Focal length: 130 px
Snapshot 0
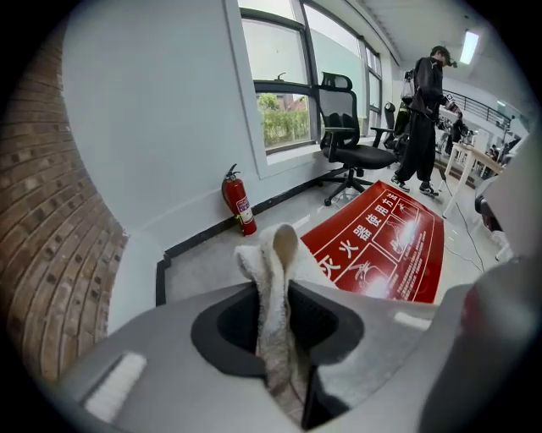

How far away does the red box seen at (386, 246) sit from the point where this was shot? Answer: Depth: 14 cm.
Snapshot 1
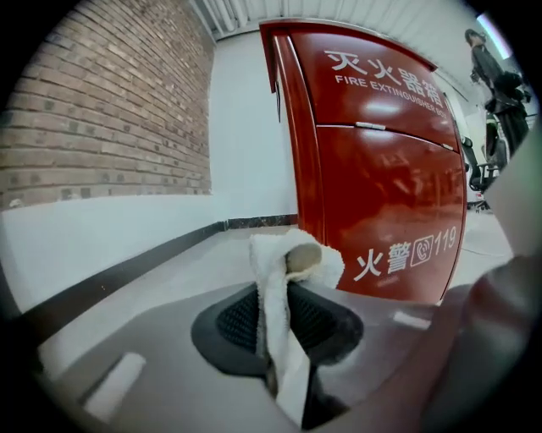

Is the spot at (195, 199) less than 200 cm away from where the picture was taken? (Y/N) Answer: Y
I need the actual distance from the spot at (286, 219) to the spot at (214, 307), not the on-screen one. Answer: About 104 cm, straight-line.
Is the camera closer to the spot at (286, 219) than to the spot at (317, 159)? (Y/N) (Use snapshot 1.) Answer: N
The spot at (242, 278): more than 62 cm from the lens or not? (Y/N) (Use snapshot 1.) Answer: N
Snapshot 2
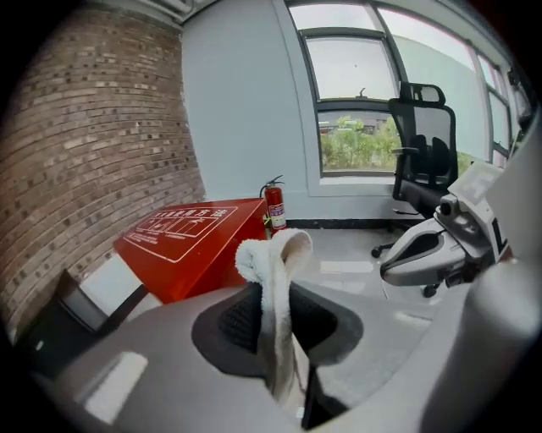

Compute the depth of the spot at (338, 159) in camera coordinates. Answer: That's 108 cm.
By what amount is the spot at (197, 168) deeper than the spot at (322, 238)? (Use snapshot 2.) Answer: 22 cm behind.
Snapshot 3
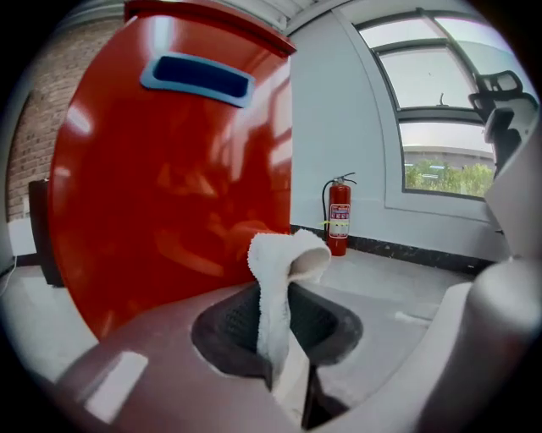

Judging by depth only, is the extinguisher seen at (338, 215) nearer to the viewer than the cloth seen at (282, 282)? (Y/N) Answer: N
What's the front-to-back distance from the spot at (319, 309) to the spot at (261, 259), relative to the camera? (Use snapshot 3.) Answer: It's 3 cm deeper.
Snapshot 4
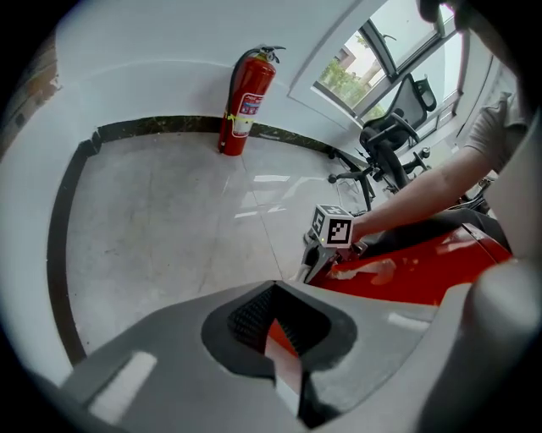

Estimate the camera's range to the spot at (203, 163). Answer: That's 49 cm.
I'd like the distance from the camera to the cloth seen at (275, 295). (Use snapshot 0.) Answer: 9 cm or so.
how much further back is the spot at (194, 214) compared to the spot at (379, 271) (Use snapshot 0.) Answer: My estimate is 71 cm.
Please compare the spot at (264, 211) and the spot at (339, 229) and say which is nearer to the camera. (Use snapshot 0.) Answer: Going with the spot at (339, 229).
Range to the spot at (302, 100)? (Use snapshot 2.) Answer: The depth is 69 cm.
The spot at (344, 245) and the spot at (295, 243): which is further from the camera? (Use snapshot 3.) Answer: The spot at (344, 245) is the farther one.
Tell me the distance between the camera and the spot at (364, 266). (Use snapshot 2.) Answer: Roughly 63 cm.
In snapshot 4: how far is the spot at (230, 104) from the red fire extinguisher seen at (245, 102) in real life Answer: Roughly 5 cm.
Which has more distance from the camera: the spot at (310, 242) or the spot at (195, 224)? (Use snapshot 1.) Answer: The spot at (195, 224) is further.
